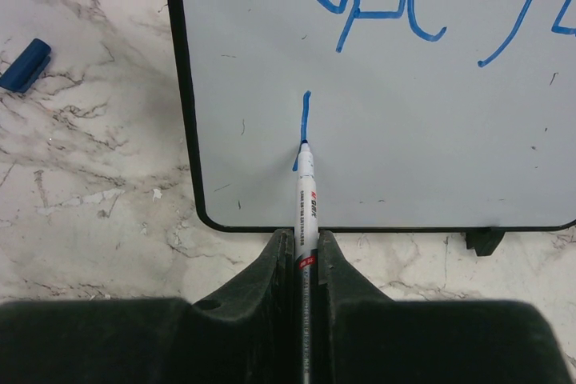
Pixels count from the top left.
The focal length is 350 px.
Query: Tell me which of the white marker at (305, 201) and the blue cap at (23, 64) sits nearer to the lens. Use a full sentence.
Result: Looking at the white marker at (305, 201) and the blue cap at (23, 64), the camera sits closer to the white marker.
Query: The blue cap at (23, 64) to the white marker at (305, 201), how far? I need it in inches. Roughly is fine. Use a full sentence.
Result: The straight-line distance between the blue cap at (23, 64) and the white marker at (305, 201) is 9 inches.
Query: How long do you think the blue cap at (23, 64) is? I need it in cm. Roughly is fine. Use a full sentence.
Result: Measured along its longest side, the blue cap at (23, 64) is about 4 centimeters.
